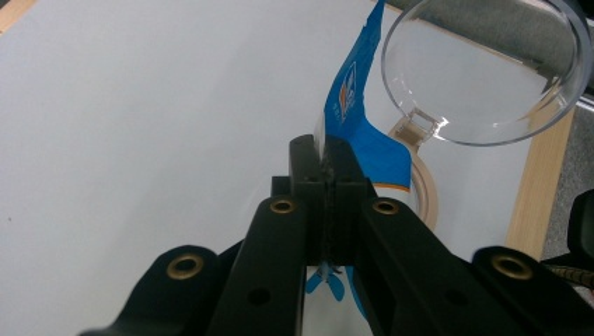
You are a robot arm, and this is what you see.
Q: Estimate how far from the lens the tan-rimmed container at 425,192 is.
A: 17.2 centimeters.
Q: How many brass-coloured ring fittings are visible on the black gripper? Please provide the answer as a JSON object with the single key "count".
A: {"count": 4}
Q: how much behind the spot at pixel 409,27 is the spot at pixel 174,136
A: 13.0 centimeters.
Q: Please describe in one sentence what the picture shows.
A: A black gripper holds a blue and white packet over a tan-rimmed container with an open transparent lid, on a white tabletop with a wooden edge.
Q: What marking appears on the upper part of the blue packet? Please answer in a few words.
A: An orange and white logo
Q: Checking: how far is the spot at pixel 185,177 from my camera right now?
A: 25.9 centimeters.
